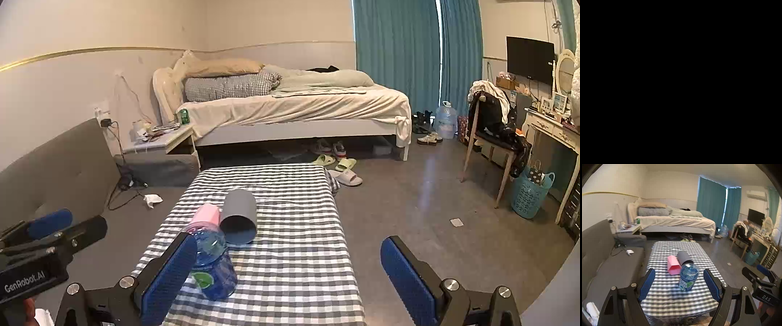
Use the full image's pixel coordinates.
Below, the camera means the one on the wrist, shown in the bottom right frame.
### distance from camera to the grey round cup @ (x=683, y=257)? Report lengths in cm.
39.6cm.

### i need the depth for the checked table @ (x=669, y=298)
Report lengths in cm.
25.3cm.

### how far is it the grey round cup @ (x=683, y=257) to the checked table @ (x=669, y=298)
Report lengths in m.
0.218m.

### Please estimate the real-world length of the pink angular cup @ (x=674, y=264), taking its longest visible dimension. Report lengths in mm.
101mm.

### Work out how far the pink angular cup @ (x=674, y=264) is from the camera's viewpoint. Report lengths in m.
0.343m.

